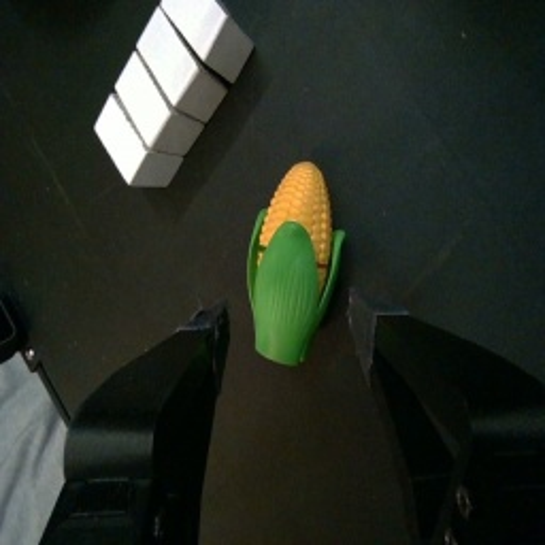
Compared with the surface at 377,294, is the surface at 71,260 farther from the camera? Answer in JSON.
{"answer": true}
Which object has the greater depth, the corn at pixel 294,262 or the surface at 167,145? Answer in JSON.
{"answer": "surface at 167,145"}
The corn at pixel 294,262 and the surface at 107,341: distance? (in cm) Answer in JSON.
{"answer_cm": 16.9}
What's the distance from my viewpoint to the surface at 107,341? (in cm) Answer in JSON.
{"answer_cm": 25.4}
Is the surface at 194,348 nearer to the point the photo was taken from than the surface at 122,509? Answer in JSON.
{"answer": false}
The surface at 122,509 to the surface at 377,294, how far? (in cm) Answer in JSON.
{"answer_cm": 14.8}
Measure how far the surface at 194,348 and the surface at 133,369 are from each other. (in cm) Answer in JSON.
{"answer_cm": 1.9}
